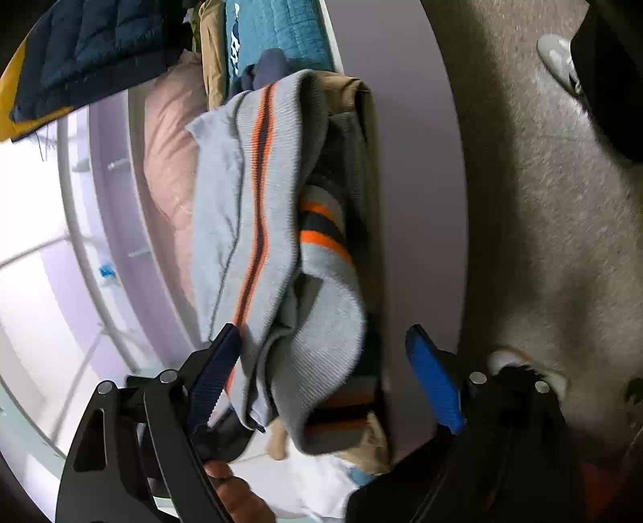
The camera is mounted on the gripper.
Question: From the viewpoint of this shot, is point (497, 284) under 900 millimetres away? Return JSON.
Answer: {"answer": true}

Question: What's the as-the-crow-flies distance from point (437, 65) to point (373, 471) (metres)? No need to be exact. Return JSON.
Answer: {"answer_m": 0.49}

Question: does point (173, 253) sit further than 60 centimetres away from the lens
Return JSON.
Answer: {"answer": true}

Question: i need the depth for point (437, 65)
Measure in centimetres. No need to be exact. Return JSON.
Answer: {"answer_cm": 18}

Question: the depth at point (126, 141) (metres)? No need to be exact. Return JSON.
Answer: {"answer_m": 0.84}

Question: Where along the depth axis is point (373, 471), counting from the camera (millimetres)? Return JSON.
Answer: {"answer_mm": 231}

